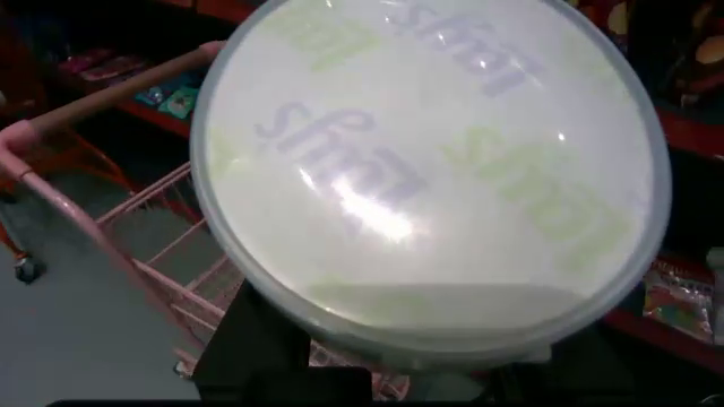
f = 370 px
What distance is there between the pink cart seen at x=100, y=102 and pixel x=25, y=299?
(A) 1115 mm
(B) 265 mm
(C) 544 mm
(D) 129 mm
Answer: A
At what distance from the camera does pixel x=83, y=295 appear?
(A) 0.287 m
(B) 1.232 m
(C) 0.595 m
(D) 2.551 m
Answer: B
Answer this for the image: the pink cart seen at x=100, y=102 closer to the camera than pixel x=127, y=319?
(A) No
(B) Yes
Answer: B
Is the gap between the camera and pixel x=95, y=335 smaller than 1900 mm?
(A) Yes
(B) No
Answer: A
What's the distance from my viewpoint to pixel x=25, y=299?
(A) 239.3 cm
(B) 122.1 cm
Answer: B
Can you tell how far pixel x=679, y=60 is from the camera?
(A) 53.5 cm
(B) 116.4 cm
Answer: A
